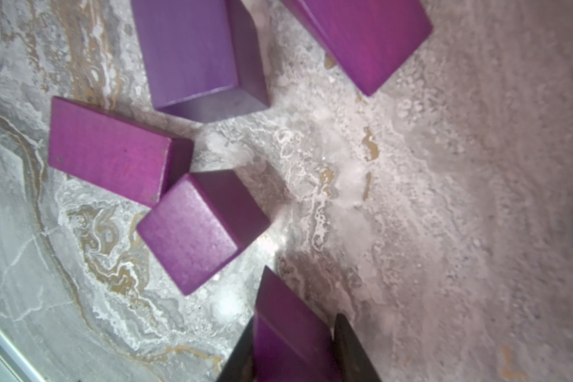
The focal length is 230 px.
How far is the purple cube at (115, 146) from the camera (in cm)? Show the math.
Physical size ≈ 3.0 cm
Opposite edges: (102, 187), (126, 117)
Size in the image = sqrt((126 - 102)^2 + (187 - 117)^2) = 74 px
Depth = focal length * physical size / size in the image = 230 * 3.0 / 74 = 9.3 cm
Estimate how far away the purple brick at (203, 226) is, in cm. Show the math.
Physical size ≈ 2.9 cm
Opposite edges: (171, 187), (231, 260)
Size in the image = sqrt((231 - 171)^2 + (260 - 187)^2) = 94 px
Depth = focal length * physical size / size in the image = 230 * 2.9 / 94 = 7.1 cm
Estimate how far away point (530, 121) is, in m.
0.076
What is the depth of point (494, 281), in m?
0.086
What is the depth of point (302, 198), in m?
0.095
